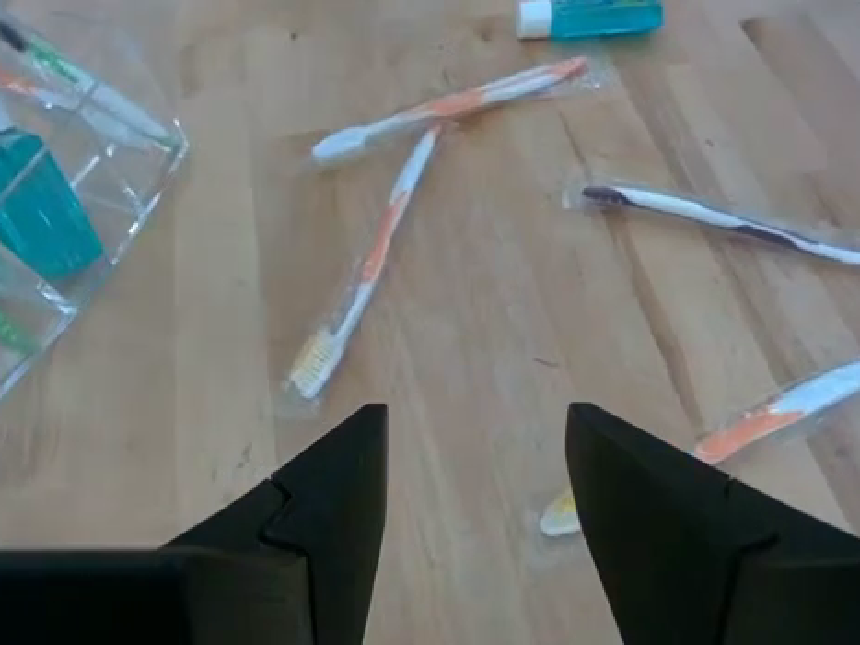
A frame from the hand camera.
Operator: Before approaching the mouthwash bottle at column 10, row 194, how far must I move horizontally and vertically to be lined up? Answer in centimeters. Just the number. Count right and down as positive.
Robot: [-19.9, -1.7]
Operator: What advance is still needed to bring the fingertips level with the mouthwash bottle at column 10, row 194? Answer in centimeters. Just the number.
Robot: 17.7
